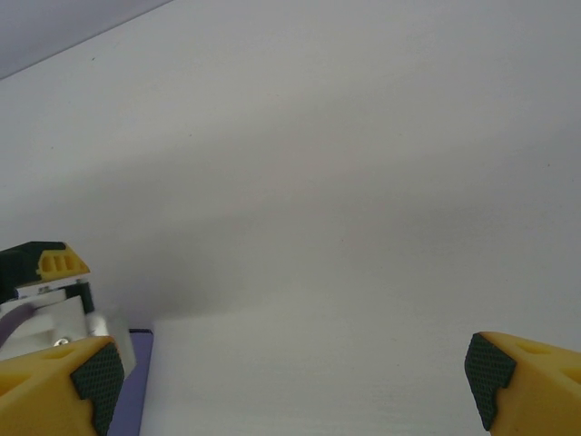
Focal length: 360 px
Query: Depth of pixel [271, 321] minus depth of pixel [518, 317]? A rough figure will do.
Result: My estimate is 5 cm.
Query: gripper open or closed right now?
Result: It's open, with the fingers spread wide apart.
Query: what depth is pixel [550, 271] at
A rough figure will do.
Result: 20 cm or so.
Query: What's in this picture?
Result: A wrist camera view of a mostly bare, pale surface, with two yellow fingertips with dark textured pads at the bottom corners and a partly visible white, yellow, dark green and purple item or items at the left edge.
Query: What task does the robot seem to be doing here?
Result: The task isn't clear, as the gripper is just over a mostly empty surface with nothing between its fingers.
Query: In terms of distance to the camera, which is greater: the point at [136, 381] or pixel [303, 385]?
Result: The point at [136, 381] is deeper.
